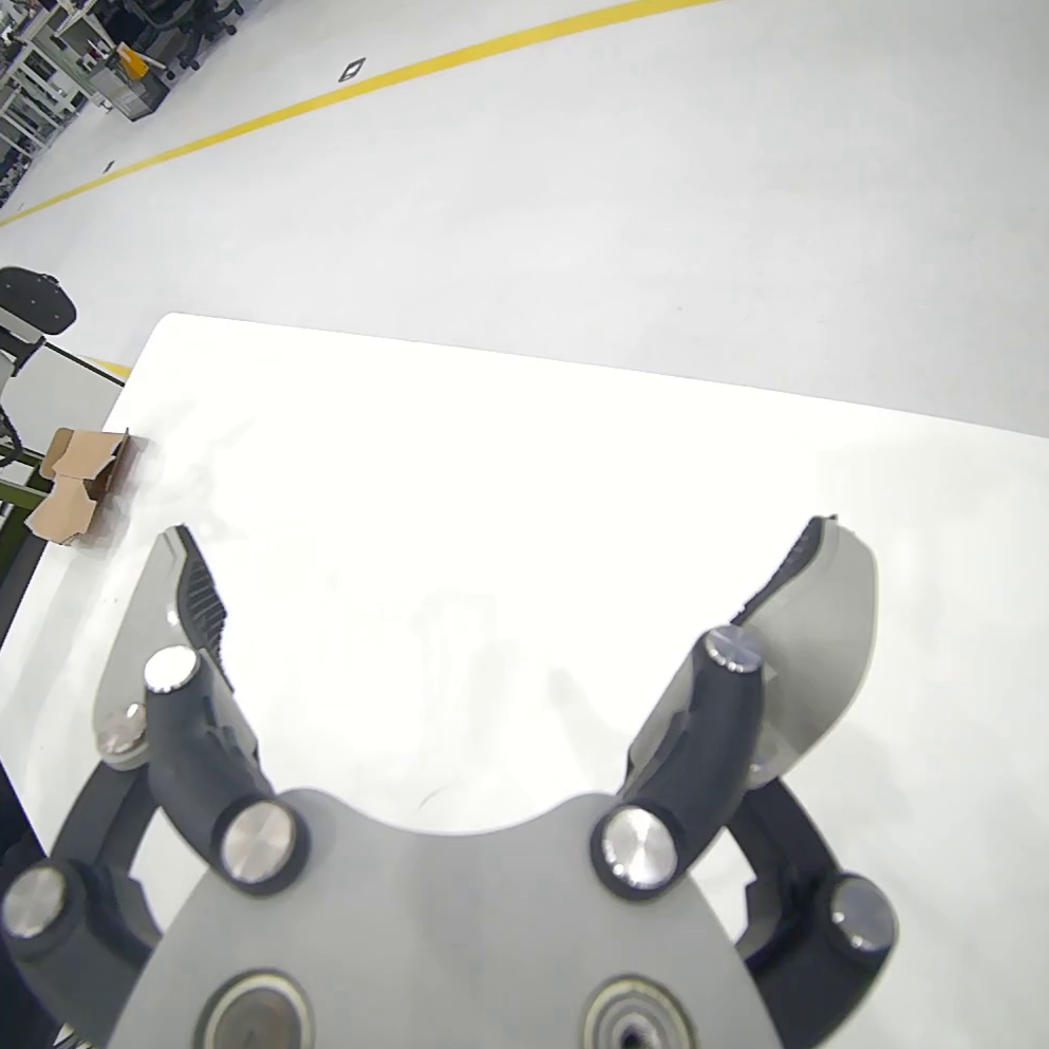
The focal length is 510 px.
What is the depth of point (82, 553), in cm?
59.6
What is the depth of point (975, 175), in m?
0.812
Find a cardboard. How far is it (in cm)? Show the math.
Pixel: (79, 461)
Endpoints: (50, 540), (92, 432)
Apparent span = sqrt((92 - 50)^2 + (540 - 432)^2) = 116 px
Real span ≈ 14.4 cm
Depth = focal length * real span / apparent span = 510 * 14.4 / 116 = 63.3 cm
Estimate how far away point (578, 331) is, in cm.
112.2
